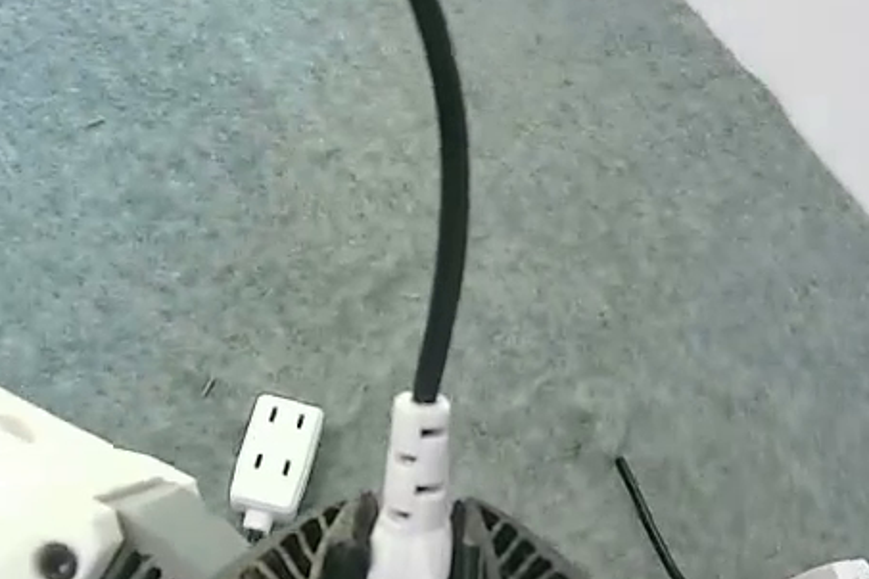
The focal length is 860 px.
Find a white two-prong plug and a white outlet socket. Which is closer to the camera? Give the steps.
White two-prong plug: at (407, 574), depth ≈ 11.7 cm
White outlet socket: at (277, 447), depth ≈ 36.5 cm
Depths: 11.7 < 36.5
Answer: white two-prong plug
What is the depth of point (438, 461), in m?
0.124
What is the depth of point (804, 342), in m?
0.480
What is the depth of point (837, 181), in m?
0.544
